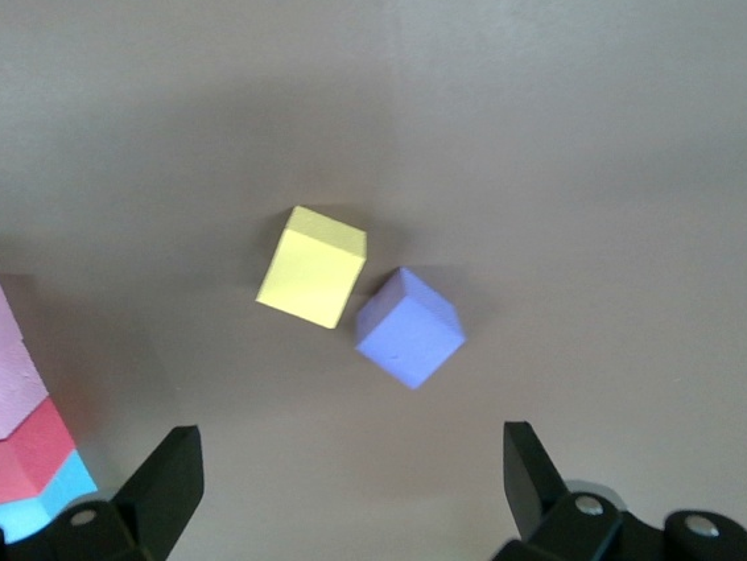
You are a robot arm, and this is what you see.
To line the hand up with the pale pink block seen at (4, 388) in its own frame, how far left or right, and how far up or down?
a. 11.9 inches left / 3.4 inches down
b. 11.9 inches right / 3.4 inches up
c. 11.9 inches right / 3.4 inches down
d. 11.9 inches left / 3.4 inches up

a

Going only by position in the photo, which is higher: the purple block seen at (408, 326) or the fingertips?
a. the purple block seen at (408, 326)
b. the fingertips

a

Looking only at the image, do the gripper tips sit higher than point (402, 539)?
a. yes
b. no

a

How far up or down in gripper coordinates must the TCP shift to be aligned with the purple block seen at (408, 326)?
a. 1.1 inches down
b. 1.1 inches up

a

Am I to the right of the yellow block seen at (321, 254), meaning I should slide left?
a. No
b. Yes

b

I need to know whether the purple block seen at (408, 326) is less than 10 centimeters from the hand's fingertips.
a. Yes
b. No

b

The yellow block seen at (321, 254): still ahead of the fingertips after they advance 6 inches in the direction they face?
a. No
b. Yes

b

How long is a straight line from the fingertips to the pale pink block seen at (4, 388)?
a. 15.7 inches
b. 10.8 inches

a

